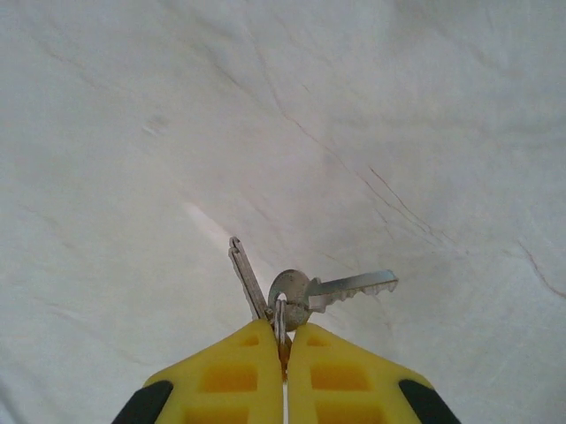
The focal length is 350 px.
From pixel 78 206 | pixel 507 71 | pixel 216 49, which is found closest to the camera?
pixel 507 71

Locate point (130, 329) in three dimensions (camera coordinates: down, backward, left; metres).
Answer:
(0.053, -0.156, 0.067)

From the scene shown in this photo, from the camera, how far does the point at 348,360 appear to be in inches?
2.77

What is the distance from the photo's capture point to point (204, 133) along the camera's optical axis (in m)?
0.135

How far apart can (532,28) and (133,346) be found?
0.629ft

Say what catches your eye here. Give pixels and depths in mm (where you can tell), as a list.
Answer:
- small ring (279, 311)
- key (349, 286)
- pale marbled tabletop (133, 132): 143 mm

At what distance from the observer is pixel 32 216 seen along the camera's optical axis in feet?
0.535

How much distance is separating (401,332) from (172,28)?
14.3 cm

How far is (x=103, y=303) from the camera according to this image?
15.8 centimetres

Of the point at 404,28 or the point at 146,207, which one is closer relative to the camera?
the point at 404,28

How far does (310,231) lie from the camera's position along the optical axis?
0.129m

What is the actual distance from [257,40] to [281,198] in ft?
0.191

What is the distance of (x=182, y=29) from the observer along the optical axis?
132 mm

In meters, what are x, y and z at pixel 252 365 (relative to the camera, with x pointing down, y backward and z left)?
(0.031, -0.070, 0.005)

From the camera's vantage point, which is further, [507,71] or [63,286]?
[63,286]

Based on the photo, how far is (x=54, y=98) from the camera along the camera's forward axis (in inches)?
5.97

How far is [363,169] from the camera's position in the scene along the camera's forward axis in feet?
0.399

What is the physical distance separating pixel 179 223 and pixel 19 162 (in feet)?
0.285
